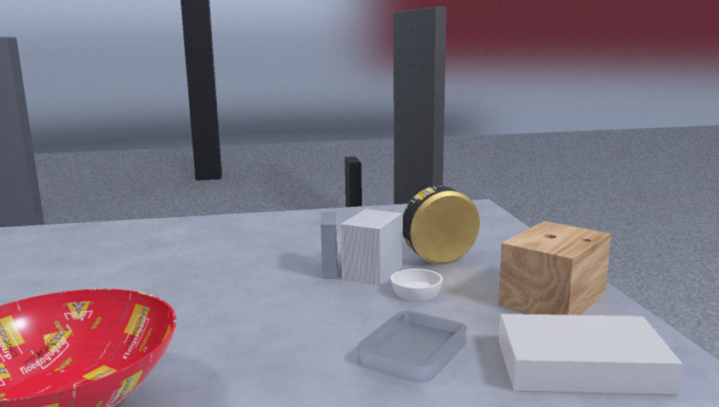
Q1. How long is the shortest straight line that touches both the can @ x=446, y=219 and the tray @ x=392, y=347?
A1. 0.14 m.

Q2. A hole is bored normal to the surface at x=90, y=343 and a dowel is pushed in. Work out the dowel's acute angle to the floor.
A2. 46°.

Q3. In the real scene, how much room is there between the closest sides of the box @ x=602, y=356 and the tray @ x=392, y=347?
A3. 0.03 m.

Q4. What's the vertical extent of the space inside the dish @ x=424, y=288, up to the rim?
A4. 0.01 m.

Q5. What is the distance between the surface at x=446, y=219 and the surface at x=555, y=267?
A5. 0.16 m.

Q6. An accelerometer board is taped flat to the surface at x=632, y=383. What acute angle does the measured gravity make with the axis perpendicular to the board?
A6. 90°.

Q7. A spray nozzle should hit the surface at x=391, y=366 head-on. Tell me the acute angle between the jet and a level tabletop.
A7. 0°.

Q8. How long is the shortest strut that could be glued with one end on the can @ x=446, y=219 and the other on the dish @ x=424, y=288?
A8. 0.04 m.

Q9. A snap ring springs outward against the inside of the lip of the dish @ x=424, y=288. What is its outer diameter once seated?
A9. 0.05 m.

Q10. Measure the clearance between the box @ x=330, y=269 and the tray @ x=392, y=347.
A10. 0.13 m.

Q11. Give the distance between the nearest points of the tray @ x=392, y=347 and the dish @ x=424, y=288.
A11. 0.05 m.

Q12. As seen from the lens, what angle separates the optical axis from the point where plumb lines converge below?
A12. 75°.

